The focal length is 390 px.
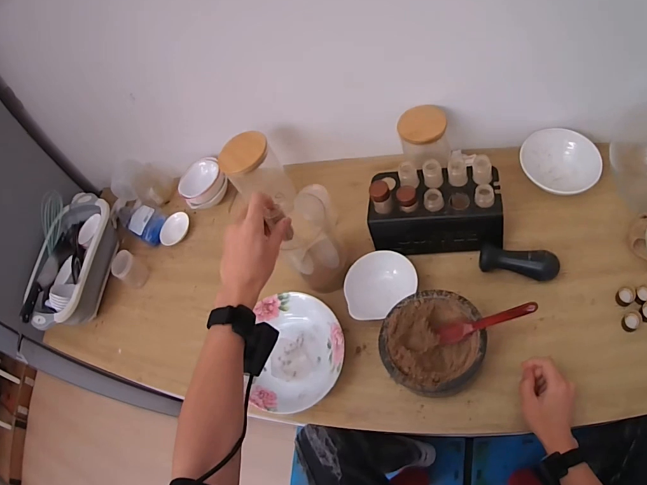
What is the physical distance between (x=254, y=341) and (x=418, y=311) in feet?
0.702

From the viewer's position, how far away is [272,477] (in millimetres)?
1144

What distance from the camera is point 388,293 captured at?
56.8cm

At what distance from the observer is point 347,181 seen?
30.00 inches

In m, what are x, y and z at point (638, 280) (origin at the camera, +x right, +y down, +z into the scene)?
(0.481, 0.075, 0.462)

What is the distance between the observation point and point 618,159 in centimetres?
48.5

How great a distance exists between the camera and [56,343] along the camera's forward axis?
0.842 metres

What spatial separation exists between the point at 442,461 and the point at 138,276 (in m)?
0.909

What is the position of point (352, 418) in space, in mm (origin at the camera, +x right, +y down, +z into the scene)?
(33, 262, 539)

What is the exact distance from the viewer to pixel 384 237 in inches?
24.56

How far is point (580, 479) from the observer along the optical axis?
1.060 ft

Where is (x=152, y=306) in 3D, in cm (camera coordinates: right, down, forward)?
(-38.2, 14.7, 80.3)

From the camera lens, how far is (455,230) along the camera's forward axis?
0.584 m

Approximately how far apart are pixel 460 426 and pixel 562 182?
43.8 cm

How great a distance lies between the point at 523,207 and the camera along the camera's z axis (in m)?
0.628

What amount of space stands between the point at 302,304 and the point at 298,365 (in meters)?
0.099
